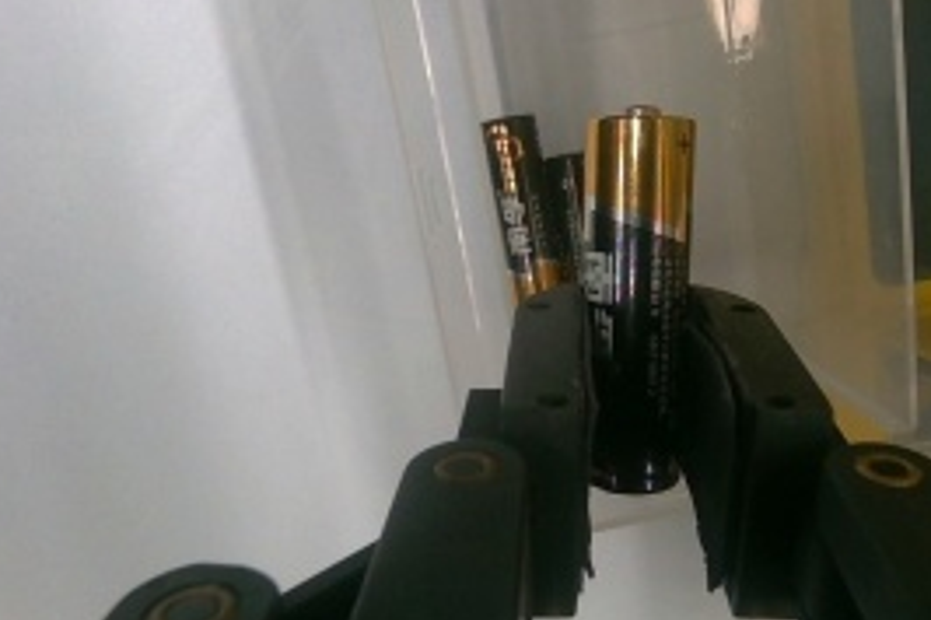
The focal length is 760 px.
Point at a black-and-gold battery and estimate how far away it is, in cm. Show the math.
Position in the image: (533, 222)
Endpoints: (497, 211), (552, 200)
Apparent size = √((552 − 497)² + (211 − 200)²) = 56 px
Real size ≈ 1.3 cm
Depth = focal length × real size ÷ apparent size = 760 × 1.3 ÷ 56 = 17.6 cm
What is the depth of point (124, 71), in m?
0.191
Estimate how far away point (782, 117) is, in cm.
22.2
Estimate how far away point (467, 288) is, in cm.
22.0
